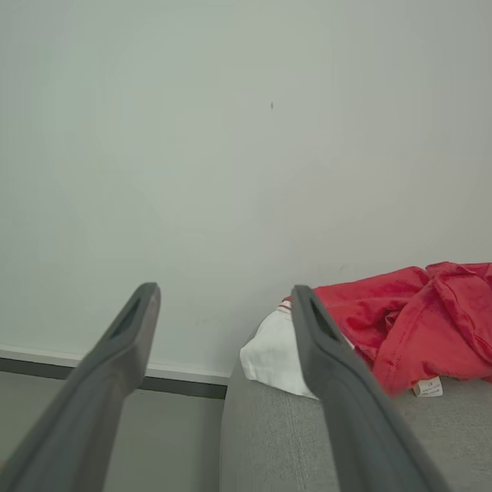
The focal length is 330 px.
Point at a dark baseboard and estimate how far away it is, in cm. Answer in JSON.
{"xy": [204, 390], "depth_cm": 74.4}
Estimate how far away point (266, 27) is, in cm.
45.7
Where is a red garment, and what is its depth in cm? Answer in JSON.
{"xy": [444, 320], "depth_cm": 32.6}
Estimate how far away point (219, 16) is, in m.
0.452
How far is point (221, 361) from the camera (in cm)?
72.1
